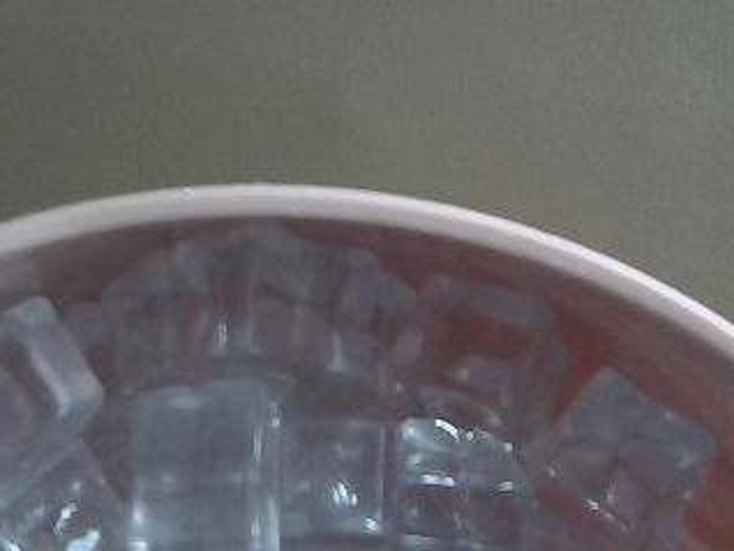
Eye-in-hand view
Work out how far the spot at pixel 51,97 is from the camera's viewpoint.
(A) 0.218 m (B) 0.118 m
(A)
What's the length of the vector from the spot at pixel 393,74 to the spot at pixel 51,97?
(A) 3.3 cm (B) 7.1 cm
(B)
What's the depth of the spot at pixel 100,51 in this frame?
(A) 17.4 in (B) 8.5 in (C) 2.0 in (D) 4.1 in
(B)
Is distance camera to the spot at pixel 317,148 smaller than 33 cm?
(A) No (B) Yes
(B)
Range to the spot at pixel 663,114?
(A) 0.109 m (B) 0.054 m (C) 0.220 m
(C)
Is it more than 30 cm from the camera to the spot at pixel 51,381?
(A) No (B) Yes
(A)
